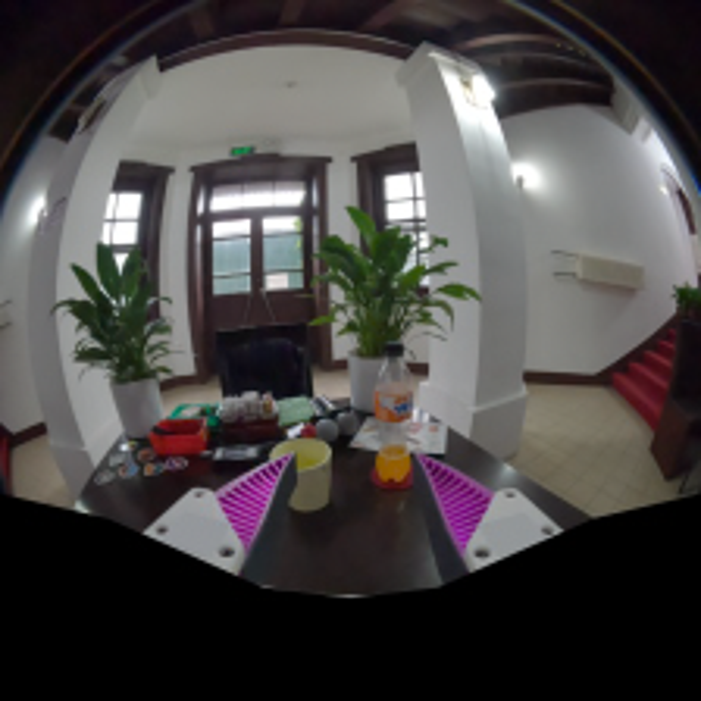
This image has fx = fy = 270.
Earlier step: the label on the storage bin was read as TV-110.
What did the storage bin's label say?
TV-110
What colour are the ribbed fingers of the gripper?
The ribbed fingers are bright purple-magenta.
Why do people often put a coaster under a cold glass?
It keeps moisture from the glass from marking the table.
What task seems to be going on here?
Handling a cup and a drink on a table
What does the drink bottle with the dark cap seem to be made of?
Clear plastic
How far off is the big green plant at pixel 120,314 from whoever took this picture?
0.49 m
